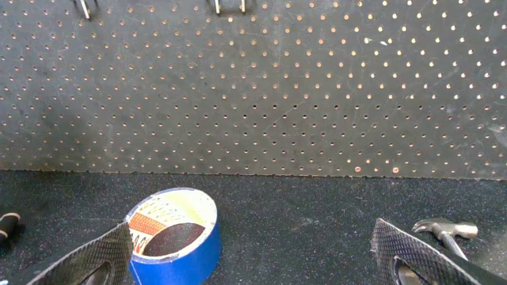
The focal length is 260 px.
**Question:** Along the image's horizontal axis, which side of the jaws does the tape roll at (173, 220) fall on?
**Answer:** Left

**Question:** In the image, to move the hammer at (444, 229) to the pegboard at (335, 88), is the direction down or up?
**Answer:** Up

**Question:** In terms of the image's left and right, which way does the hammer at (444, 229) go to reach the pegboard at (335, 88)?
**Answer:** Left

